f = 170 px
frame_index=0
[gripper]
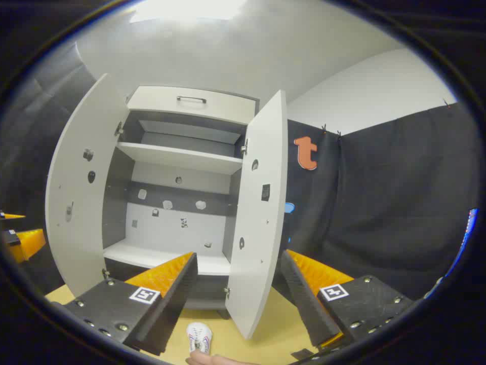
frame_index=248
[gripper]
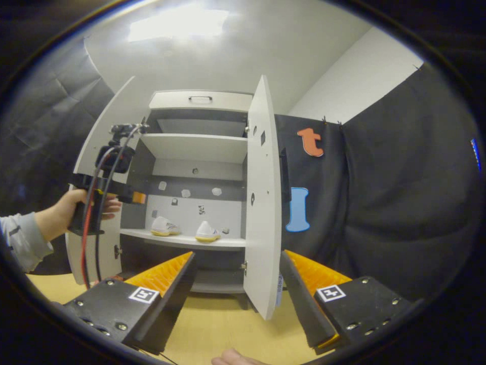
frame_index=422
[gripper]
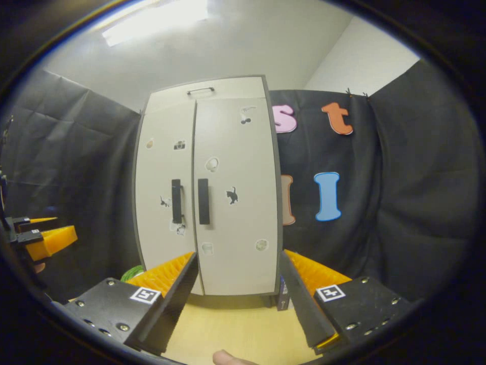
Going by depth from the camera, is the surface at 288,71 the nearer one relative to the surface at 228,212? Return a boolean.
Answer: False
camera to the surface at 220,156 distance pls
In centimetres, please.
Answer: 51 cm
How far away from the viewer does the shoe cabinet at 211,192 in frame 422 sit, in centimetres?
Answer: 50 cm
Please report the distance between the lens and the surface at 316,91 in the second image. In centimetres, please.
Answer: 167 cm
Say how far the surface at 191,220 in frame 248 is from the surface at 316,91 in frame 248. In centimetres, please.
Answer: 221 cm
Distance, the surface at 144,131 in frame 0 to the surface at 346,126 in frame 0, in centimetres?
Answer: 155 cm
